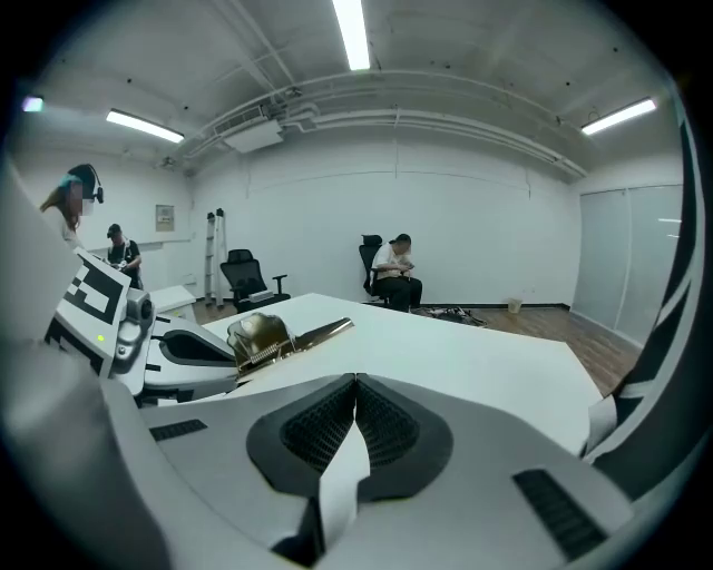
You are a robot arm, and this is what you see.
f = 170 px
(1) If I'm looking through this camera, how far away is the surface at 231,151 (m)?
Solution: 2.252 m
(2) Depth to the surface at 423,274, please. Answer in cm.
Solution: 253.8 cm
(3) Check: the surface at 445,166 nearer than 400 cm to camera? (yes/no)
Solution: yes
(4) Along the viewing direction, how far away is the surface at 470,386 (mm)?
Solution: 243 mm
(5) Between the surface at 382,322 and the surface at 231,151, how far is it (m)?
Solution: 4.102 m
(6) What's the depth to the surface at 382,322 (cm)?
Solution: 52.6 cm
